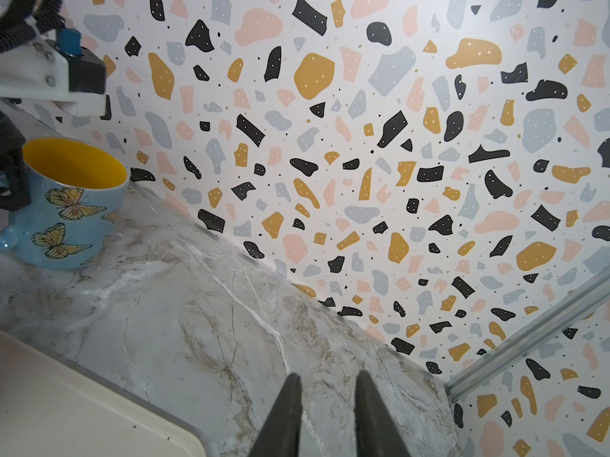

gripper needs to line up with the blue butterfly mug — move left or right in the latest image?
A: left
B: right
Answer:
A
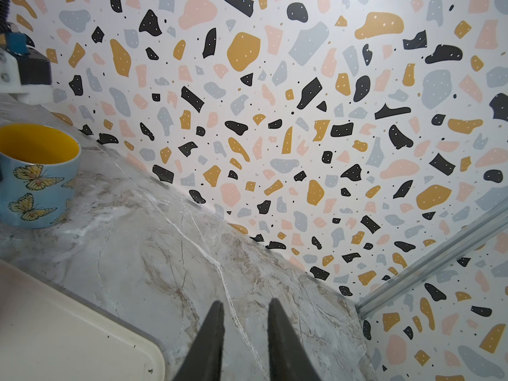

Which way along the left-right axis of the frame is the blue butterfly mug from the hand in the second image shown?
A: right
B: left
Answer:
B
